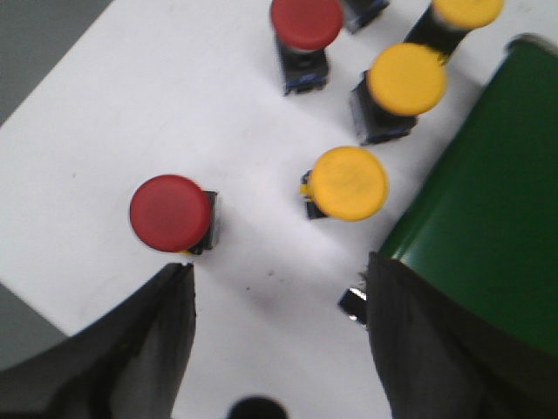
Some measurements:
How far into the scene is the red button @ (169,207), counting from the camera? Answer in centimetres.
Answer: 20.5 cm or so.
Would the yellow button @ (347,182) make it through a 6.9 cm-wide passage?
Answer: yes
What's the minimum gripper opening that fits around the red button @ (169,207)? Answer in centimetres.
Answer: It's about 3.8 cm across.
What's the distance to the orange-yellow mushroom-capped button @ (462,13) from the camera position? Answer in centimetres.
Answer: About 22.8 cm from the camera.
